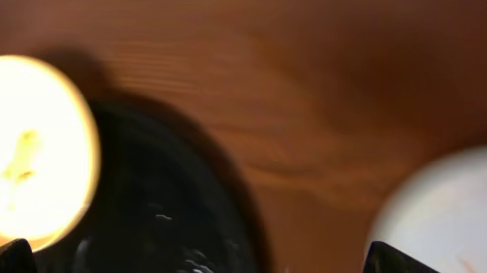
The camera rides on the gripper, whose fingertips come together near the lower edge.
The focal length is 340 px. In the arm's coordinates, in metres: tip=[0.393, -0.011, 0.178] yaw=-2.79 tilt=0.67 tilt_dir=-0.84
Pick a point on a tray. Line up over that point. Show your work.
Tray: at (168, 252)
Spot straight below the gripper: (260, 232)
Offset right in the image ≈ -0.077 m
Offset up in the image ≈ -0.019 m
Image right, in the arm's axes = (cos(yaw), sin(yaw)) = (cos(-2.79), sin(-2.79)) = (-0.939, -0.344)
Image up, in the arm's axes = (-sin(yaw), cos(yaw)) = (0.344, -0.939)
Move = offset right × image right + offset up × image up = -0.077 × (-0.939, -0.344) + (-0.019) × (0.344, -0.939) = (0.066, 0.044) m
Target = tip + move = (0.393, -0.011) + (0.066, 0.044) = (0.459, 0.033) m
Distance to move = √(0.066² + 0.044²) = 0.079 m
Lined up before the move (within 0.02 m)? 0.079 ≥ 0.02, so no
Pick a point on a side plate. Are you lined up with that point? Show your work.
Side plate: at (457, 222)
Spot straight below the gripper: (260, 232)
Offset right in the image ≈ 0.134 m
Offset up in the image ≈ 0.011 m
Image right, in the arm's axes = (cos(yaw), sin(yaw)) = (cos(-2.79), sin(-2.79)) = (-0.939, -0.344)
Image up, in the arm's axes = (-sin(yaw), cos(yaw)) = (0.344, -0.939)
Move = offset right × image right + offset up × image up = 0.134 × (-0.939, -0.344) + 0.011 × (0.344, -0.939) = (-0.122, -0.056) m
Target = tip + move = (0.393, -0.011) + (-0.122, -0.056) = (0.271, -0.067) m
Distance to move = √((-0.122)² + (-0.056)²) = 0.134 m
Lined up (within 0.02 m)? 0.134 ≥ 0.02, so no
